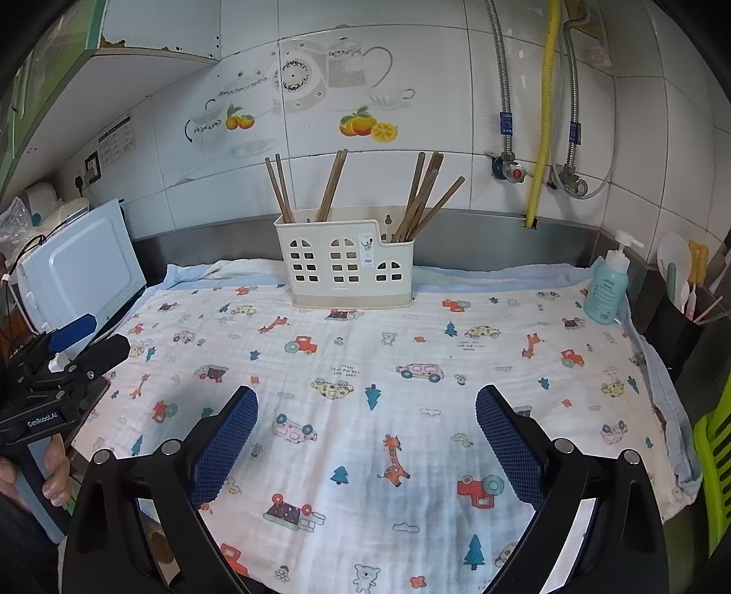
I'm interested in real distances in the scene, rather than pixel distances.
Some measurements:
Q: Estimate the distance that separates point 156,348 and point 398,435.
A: 40.4 cm
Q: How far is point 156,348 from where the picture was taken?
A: 37.3 cm
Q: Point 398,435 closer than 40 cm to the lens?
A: yes
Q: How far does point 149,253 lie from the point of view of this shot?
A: 57.3 cm
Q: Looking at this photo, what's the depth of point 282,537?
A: 17.4 cm
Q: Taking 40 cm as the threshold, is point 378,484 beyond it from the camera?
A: no
